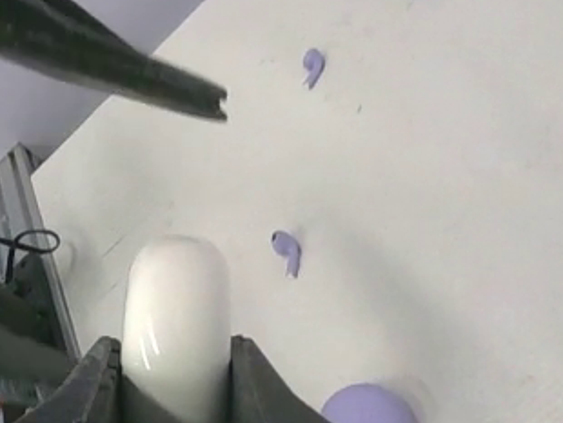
For the log: distance between the spot at pixel 4,358 and the spot at pixel 82,291?
[a] 10.1 cm [b] 20.2 cm [c] 40.2 cm
Answer:
[c]
Depth estimate for the spot at pixel 187,336, please.
[a] 19.2 cm [b] 30.6 cm [c] 49.0 cm [d] 12.0 cm
Answer:
[d]
What distance separates the spot at pixel 496,393 from the camera?
[a] 19.2 cm [b] 11.0 cm [c] 6.3 cm [d] 33.5 cm
Answer:
[d]
Is the spot at pixel 465,166 less than 60 cm out from the lens?
[a] No [b] Yes
Answer:
[b]
Is the spot at pixel 273,11 in excess of 120 cm from the lens?
[a] Yes [b] No
Answer:
[b]
what's the real distance the spot at pixel 273,11 to the spot at pixel 187,336
[a] 54.5 cm [b] 30.4 cm [c] 97.7 cm [d] 16.9 cm
Answer:
[a]
Distance of the spot at pixel 82,291 from the lens?
[a] 34.0 cm [b] 20.5 cm [c] 56.2 cm
Answer:
[c]
